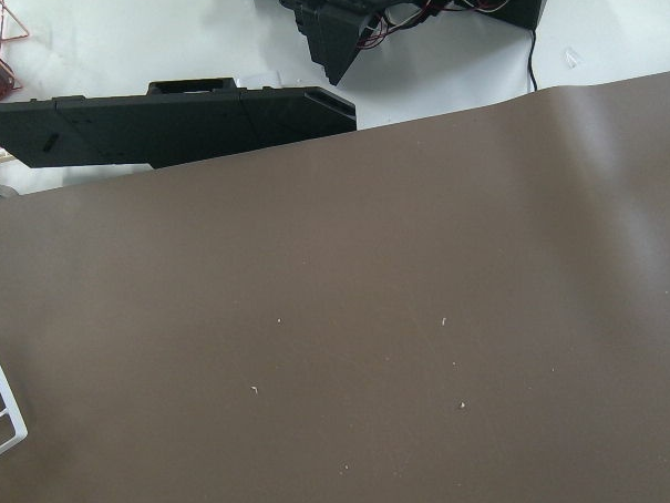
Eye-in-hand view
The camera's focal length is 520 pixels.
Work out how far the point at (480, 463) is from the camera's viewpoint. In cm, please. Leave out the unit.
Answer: 41.6
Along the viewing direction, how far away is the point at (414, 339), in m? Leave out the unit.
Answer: 0.451
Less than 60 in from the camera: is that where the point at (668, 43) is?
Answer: yep
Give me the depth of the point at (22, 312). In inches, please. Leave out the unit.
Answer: 19.3
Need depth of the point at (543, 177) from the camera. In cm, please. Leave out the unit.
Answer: 48.7
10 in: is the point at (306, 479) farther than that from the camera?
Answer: yep
